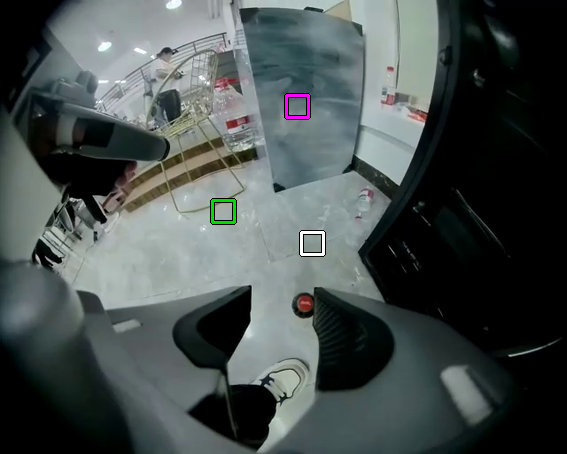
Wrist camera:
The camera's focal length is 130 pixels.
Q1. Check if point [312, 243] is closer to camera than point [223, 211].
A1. yes

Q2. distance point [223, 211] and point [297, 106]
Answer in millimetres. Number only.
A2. 630

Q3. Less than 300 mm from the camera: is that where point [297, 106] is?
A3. no

